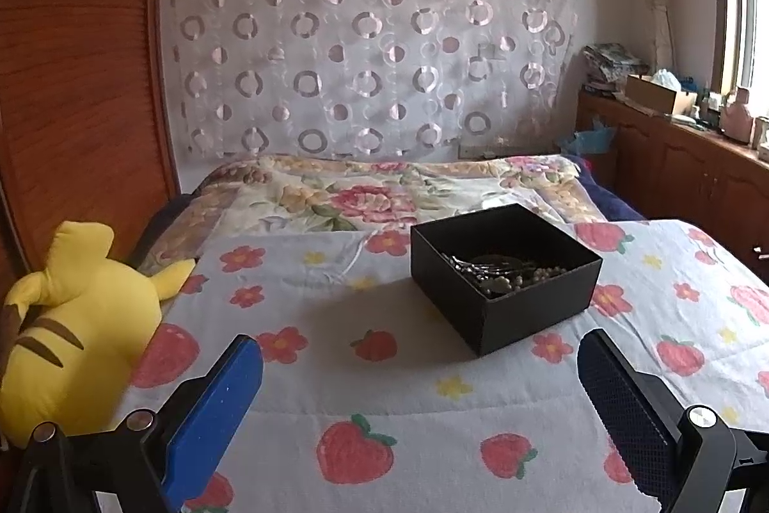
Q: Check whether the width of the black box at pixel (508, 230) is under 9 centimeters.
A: Nope
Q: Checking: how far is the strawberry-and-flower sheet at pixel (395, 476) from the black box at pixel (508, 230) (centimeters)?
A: 26.7 centimeters
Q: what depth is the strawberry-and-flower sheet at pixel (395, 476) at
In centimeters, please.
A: 19.9 centimeters
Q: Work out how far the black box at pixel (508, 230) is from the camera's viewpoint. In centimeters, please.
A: 39.8 centimeters
